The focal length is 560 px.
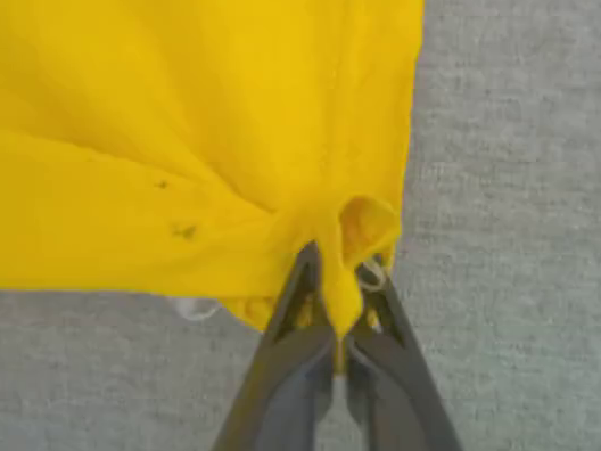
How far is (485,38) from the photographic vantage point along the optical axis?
11.4 centimetres

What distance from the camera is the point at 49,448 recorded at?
0.134 m

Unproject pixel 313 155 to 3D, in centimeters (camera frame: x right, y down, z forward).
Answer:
(0.3, -1.4, 11.6)

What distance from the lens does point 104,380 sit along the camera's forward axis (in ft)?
0.435

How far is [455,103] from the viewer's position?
4.57 inches

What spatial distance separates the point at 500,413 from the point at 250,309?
0.190 ft

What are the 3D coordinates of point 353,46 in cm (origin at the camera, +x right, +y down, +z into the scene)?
(1.1, -3.7, 11.4)

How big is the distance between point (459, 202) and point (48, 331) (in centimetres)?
9.8

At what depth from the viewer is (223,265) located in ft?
0.386

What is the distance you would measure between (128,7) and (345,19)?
0.048 meters

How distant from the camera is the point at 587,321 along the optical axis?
0.117 metres

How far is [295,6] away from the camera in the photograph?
4.59 inches

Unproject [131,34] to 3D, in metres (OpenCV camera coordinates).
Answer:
(-0.036, -0.041, 0.122)

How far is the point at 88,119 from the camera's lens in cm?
12.2

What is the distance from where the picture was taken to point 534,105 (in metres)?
0.114

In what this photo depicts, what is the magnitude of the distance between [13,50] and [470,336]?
4.64 inches

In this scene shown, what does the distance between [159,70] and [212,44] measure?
0.044 ft

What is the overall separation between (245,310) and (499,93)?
7.0 centimetres
